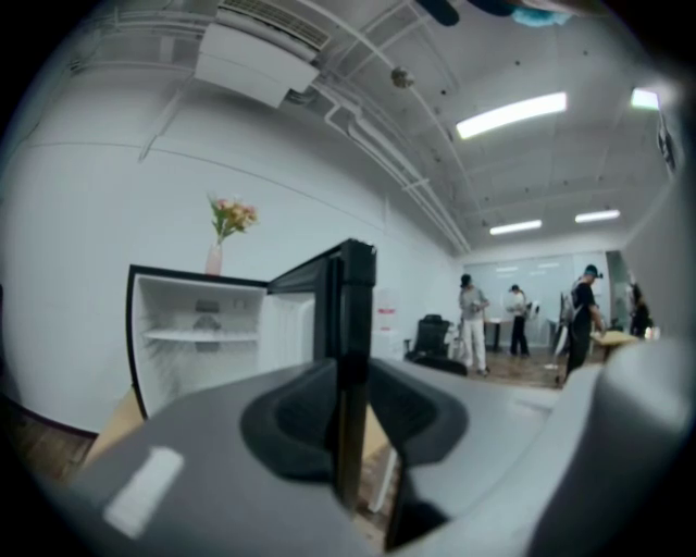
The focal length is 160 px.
### Need the camera-distance difference: point (276, 239) minus point (365, 357). In feet, please.
Roughly 3.7 ft farther from the camera.

### I'd like to know the distance between point (479, 376) and point (276, 239). In feet, please.
Somewhere around 11.3 ft.

### what depth is point (296, 406) at
In feet, please.
It's roughly 0.2 ft from the lens.

